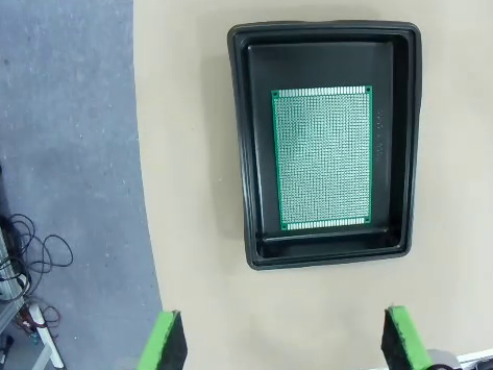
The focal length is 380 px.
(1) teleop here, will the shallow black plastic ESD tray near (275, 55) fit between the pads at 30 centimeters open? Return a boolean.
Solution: True
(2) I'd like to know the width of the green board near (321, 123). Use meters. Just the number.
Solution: 0.08
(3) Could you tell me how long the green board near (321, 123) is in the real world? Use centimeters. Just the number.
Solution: 12
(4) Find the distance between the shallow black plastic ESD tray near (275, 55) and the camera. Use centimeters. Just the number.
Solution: 27
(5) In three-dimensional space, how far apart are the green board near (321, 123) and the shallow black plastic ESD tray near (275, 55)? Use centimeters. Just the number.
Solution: 6
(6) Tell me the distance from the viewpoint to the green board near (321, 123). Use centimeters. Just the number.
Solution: 29
